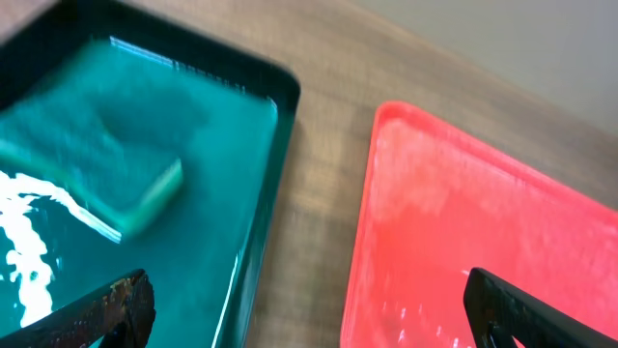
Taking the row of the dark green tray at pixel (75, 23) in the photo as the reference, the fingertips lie below it.
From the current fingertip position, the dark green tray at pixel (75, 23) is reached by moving 18.1 cm left, 7.2 cm up and 19.6 cm forward.
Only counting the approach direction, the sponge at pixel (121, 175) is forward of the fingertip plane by 9.2 cm.
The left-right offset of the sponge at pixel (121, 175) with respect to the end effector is 11.0 cm left.
